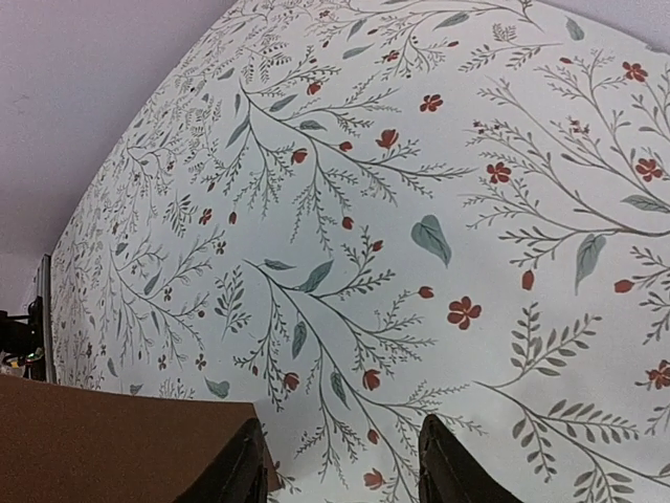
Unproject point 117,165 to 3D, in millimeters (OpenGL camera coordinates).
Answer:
(-358, 138, -498)

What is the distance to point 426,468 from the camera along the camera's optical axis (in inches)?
3.20

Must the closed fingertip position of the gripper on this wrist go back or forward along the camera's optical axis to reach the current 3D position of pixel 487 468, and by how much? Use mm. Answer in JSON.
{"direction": "forward", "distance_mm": 44}

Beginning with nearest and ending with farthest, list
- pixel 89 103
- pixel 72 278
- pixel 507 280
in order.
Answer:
1. pixel 507 280
2. pixel 72 278
3. pixel 89 103

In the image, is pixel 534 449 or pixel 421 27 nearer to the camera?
pixel 534 449

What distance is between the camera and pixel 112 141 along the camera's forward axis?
57.8 cm

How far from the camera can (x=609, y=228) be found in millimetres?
143

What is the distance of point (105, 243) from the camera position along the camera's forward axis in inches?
16.54

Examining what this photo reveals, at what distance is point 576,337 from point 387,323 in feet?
0.325

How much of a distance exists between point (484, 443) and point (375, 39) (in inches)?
12.31

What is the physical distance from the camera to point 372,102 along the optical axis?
0.252 m

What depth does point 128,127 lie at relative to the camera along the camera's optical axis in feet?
1.908

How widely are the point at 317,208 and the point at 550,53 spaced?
0.198 m

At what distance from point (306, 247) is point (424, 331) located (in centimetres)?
9.8

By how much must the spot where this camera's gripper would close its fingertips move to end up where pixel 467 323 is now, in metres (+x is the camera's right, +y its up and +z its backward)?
(0.064, 0.016, -0.075)

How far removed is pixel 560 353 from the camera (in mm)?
139

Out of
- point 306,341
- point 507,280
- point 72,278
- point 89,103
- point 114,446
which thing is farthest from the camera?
point 89,103

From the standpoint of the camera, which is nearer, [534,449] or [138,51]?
[534,449]

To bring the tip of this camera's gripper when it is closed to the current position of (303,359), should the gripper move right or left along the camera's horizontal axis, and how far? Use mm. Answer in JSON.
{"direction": "left", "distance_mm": 21}

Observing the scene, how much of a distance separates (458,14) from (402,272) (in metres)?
0.224

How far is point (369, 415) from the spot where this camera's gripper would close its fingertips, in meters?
0.092

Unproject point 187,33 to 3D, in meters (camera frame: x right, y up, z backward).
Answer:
(-0.277, 0.402, -0.541)

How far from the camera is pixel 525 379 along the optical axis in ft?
0.473

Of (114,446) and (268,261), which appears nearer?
(114,446)

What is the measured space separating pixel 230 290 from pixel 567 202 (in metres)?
0.230

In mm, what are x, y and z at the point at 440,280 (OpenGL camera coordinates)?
(55, -16, -183)

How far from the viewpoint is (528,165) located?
0.177m
